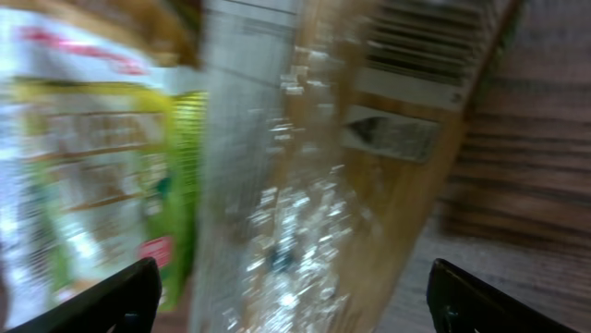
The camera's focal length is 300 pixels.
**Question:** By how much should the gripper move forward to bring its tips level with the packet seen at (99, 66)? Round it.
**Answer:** 0.03 m in the pointing direction.

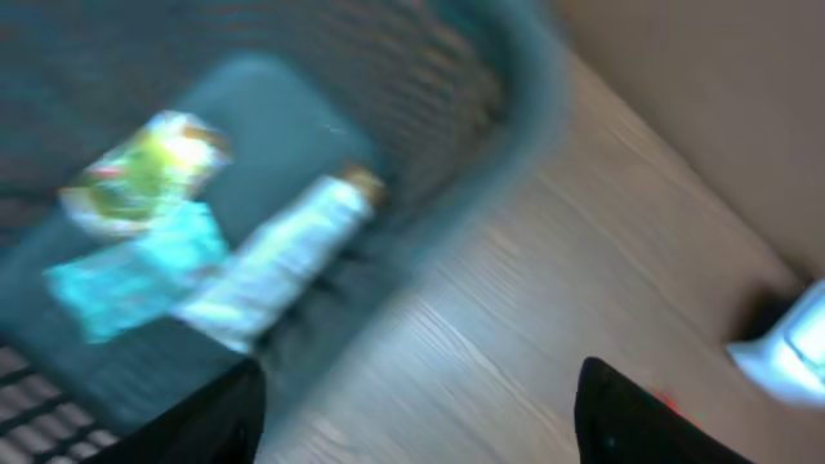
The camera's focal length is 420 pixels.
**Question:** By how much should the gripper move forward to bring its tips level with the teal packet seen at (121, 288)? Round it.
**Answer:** 0.24 m in the pointing direction.

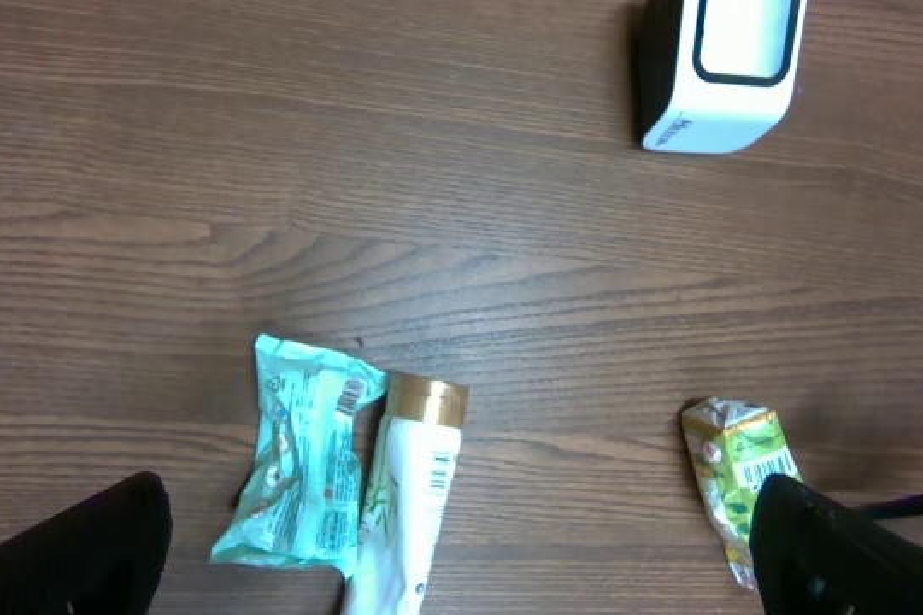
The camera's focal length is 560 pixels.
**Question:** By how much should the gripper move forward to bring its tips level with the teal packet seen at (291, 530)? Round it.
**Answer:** 0.15 m in the pointing direction.

